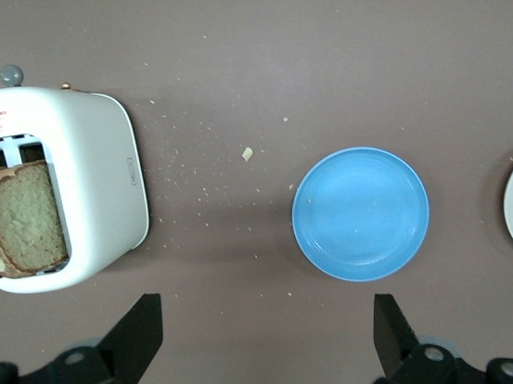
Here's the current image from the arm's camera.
Is the horizontal gap from the toaster to the left edge bigger than half the image width?
=> No
Seen from the camera, would moving rightward make the gripper's sideways miss of the toaster worse?
=> Yes
